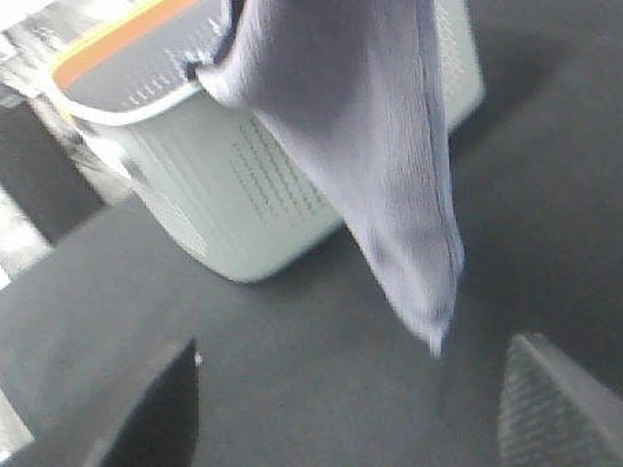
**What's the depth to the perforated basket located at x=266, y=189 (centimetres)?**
55 cm.

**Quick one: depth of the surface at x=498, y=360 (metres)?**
0.46 m.

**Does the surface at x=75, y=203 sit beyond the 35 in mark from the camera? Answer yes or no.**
Yes.

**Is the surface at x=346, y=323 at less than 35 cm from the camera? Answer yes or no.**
No.

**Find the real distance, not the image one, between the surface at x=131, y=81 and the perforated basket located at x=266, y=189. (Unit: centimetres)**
25 cm.

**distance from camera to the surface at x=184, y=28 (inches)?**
28 in.

